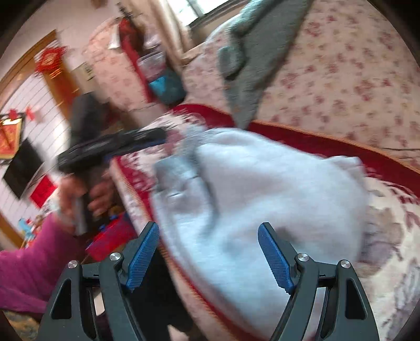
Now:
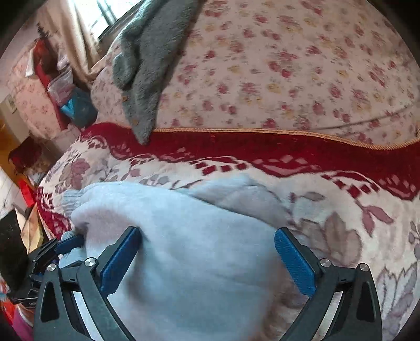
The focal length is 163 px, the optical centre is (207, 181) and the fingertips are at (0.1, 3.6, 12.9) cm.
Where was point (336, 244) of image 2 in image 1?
[388, 227]
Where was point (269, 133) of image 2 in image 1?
[350, 143]
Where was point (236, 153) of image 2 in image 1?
[325, 153]
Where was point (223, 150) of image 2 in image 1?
[315, 150]
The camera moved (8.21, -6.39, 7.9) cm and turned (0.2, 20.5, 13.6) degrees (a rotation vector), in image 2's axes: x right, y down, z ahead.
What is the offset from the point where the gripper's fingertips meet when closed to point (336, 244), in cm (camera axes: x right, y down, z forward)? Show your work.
Same point in image 1: (388, 227)
Lens distortion: too large to triangulate
Depth by eye ≈ 13.5 cm
Right of the camera ≈ 15.2 cm
Down from the camera ≈ 7.5 cm
Offset = (right, down, depth) - fingertips = (15.2, 7.5, 13.5) - (0.1, 3.6, 12.9) = (15.1, 3.9, 0.6) cm
Would the fingertips close on that exact spot? no
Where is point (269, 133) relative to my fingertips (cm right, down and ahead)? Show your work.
Same point in image 1: (350, 143)
Lens distortion: too large to triangulate
Depth by eye ≈ 31.7 cm
Right of the camera ≈ 13.1 cm
Down from the camera ≈ -10.2 cm
Offset = (right, down, depth) - fingertips = (13.1, -10.2, 31.7) - (0.1, 3.6, 12.9) = (13.0, -13.8, 18.8) cm
Would the fingertips close on that exact spot? no
